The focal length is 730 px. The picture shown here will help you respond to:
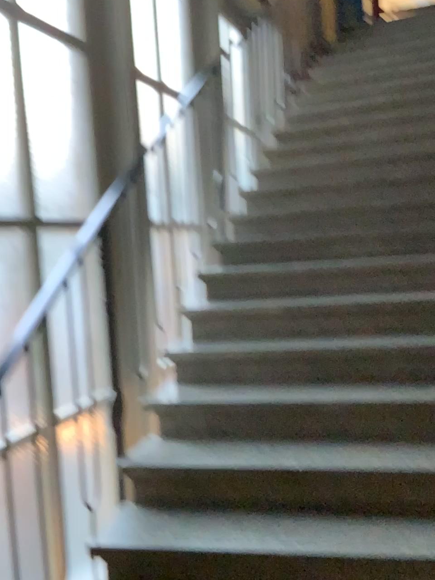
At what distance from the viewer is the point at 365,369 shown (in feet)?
9.64

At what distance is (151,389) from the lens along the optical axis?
3673mm

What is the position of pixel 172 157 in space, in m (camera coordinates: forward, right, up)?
(3.95, -0.25, 0.72)

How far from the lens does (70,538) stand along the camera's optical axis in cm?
276

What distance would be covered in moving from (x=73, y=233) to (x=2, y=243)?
0.45 metres

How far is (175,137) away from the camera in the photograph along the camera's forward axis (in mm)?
3978

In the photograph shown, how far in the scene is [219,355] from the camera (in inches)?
129

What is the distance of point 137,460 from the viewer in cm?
265

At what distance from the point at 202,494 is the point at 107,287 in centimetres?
145

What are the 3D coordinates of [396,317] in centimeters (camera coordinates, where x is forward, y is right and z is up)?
(327, 79, -12)

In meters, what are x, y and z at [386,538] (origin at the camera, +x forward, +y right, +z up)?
(2.22, 0.50, -0.74)

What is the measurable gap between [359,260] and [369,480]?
4.85 feet

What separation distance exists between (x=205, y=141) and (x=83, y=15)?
4.10 ft

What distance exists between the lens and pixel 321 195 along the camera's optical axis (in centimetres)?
439

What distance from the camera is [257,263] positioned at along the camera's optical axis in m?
3.95

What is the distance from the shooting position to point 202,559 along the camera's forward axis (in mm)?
2291

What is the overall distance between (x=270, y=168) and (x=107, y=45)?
64.8 inches
